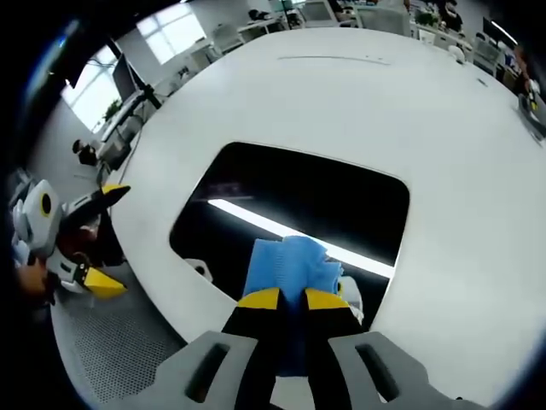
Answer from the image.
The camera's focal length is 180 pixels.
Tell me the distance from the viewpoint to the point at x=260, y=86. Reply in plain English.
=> The point at x=260, y=86 sits 12.1 in from the camera.
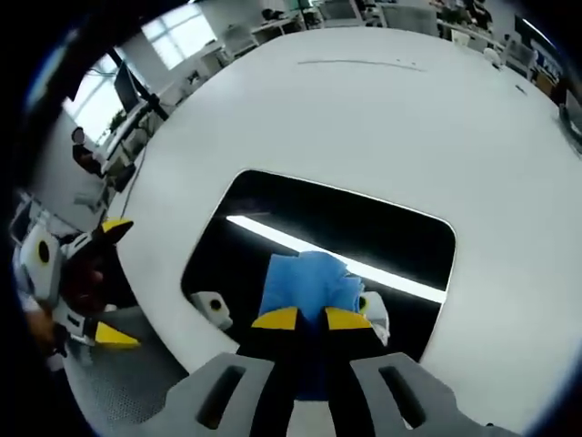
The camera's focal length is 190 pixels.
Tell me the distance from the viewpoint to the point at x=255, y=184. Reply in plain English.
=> The point at x=255, y=184 sits 7.8 in from the camera.
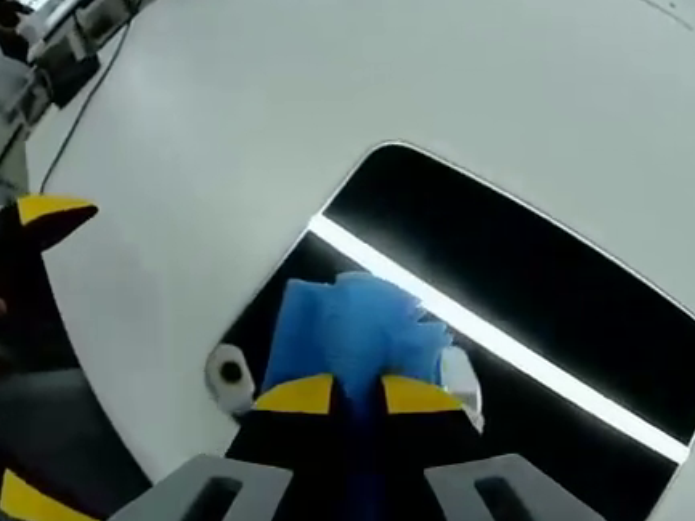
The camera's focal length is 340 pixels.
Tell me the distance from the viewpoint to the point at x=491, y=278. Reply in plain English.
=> The point at x=491, y=278 sits 5.4 in from the camera.
